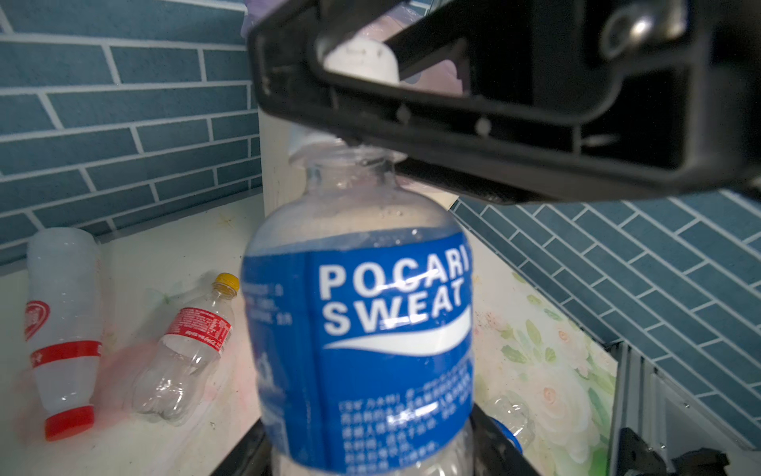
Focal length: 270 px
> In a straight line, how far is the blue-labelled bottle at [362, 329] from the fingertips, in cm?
5.2 centimetres
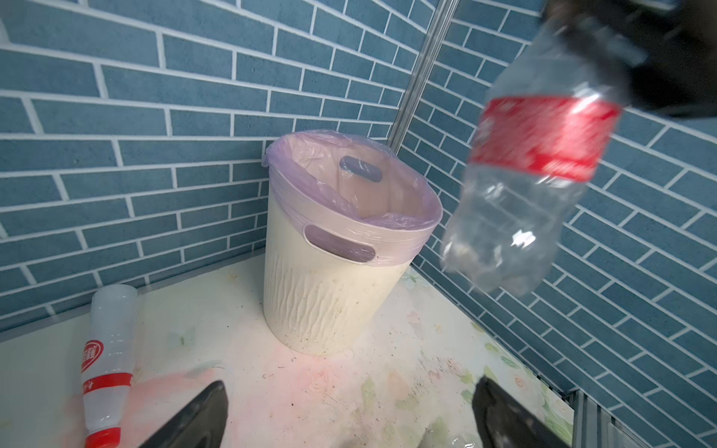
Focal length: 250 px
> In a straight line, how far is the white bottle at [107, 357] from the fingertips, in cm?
41.0 centimetres
